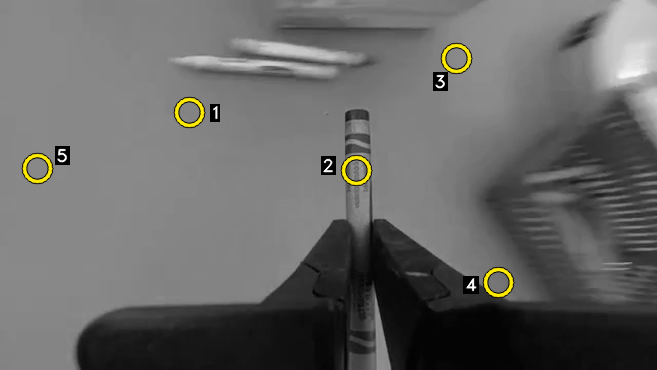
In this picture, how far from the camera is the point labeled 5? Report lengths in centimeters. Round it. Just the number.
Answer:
17
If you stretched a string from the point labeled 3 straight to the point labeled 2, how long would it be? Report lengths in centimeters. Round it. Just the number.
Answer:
19
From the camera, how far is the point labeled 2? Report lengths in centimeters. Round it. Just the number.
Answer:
10
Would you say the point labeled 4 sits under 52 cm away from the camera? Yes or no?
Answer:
yes
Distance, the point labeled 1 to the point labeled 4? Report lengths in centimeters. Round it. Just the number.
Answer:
23
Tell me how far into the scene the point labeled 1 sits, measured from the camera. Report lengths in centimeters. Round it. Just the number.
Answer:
19
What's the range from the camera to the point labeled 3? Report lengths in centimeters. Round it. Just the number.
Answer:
25
